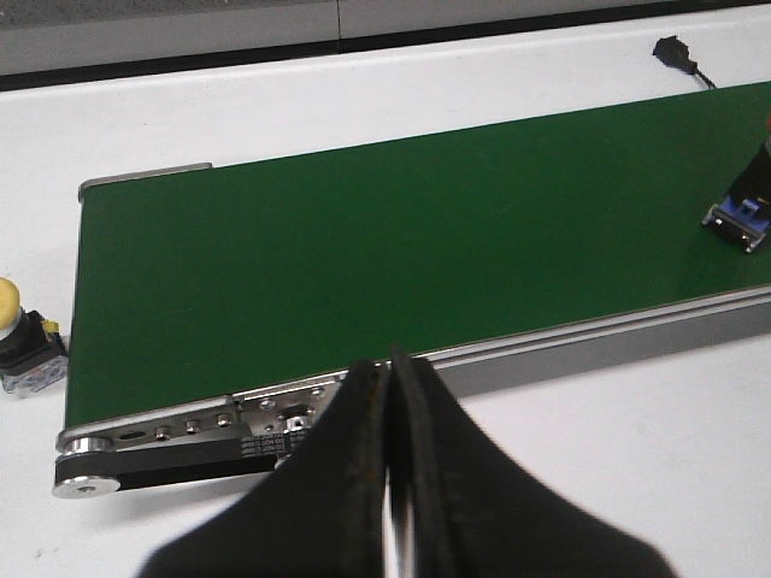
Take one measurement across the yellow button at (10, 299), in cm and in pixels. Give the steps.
Real span: about 2.4 cm
Opposite edges: (10, 281), (10, 324)
Apparent span = 324 - 281 = 43 px
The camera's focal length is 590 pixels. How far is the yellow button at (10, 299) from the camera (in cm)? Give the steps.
Distance = focal length * real span / apparent span = 590 * 2.4 / 43 = 32.9 cm
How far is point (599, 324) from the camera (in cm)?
31.1
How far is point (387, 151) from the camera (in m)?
0.38
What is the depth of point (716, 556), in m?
0.31
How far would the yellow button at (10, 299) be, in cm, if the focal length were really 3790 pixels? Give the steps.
Distance = focal length * real span / apparent span = 3790 * 2.4 / 43 = 211.5 cm
